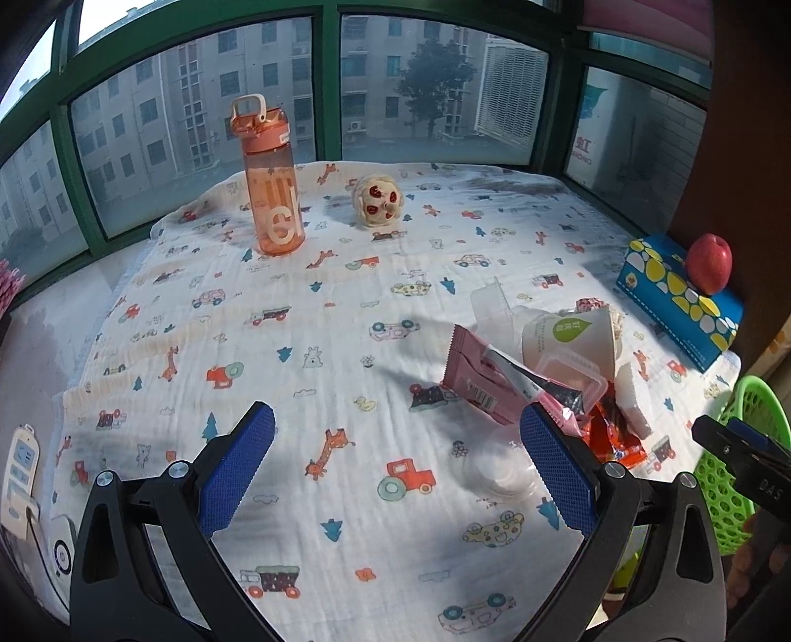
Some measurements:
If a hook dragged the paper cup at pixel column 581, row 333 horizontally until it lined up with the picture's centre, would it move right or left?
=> Left.
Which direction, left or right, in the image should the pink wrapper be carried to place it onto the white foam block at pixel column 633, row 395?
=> Right.
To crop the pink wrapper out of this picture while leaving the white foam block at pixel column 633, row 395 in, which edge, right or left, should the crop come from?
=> Left.
